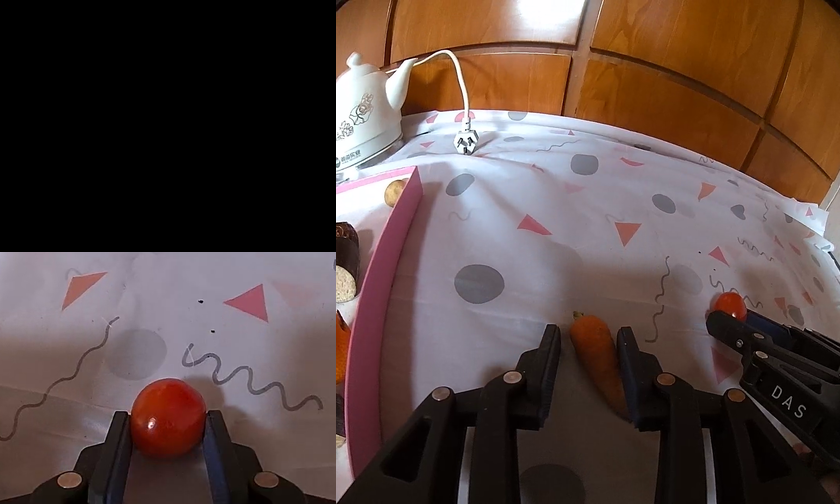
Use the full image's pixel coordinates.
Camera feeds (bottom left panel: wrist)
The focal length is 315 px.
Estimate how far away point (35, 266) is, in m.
0.21
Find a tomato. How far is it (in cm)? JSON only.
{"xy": [168, 416], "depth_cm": 10.7}
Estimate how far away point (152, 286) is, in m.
0.18
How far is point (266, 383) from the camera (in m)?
0.13
